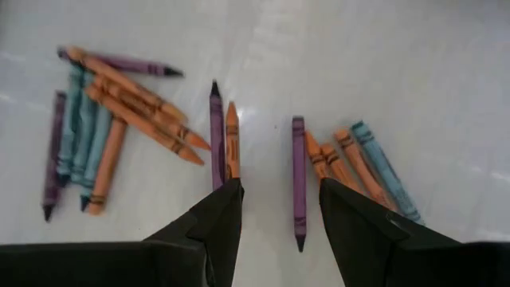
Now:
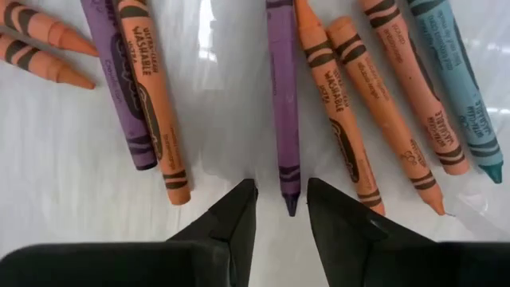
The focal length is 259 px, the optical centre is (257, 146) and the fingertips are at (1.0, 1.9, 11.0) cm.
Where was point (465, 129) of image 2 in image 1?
[398, 203]
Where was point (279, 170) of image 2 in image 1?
[294, 219]
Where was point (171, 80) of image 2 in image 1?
[241, 165]
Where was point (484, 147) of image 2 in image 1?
[411, 215]
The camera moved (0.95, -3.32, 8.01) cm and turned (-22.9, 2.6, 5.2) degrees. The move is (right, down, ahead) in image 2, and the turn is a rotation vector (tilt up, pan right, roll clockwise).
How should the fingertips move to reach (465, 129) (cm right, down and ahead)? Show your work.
Same point in image 1: (398, 203)
Lens distortion: small
Corrected for the turn = (398, 203) rotated by (22.9, -2.6, -5.2) degrees = (383, 86)
Parallax in x = 383 − 465 = -82 px
Pixels from centre = 383 − 257 = 126 px
Depth = (focal length × move right − pixels from centre × move ahead) / parallax = (259 × 0.95 − 126 × 8.01) / (-82) = (246.05 − 1009.26) / (-82) = -763.21 / (-82) = 9.3 cm
Right of the camera = (x − centre x) × depth / focal length = (465 − 257) × 9.3 / 259 = 7.5 cm
Down from the camera = (y − centre y) × depth / focal length = (129 − 146) × 9.3 / 259 = -0.6 cm
Offset = (right, down, depth) − fingertips = (7.5, -0.6, 9.3) − (1.0, 1.9, 11.0) = (6.5, -2.5, -1.7) cm
Between the fingers? no
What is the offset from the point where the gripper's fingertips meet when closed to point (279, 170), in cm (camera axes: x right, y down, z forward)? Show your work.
Same point in image 1: (294, 219)
Lens distortion: small
Corrected for the turn = (294, 219) rotated by (22.9, -2.6, -5.2) degrees = (283, 110)
Parallax in y = 110 − 170 = -60 px
Pixels from centre = 110 − 146 = -36 px
Depth = (focal length × move down − pixels from centre × move ahead) / parallax = (259 × (-3.32) − (-36) × 8.01) / (-60) = (-859.88 − (-288.36)) / (-60) = -571.52 / (-60) = 9.5 cm
Right of the camera = (x − centre x) × depth / focal length = (279 − 257) × 9.5 / 259 = 0.8 cm
Down from the camera = (y − centre y) × depth / focal length = (170 − 146) × 9.5 / 259 = 0.9 cm
Offset = (right, down, depth) − fingertips = (0.8, 0.9, 9.5) − (1.0, 1.9, 11.0) = (-0.2, -1.0, -1.5) cm
Between the fingers? maybe
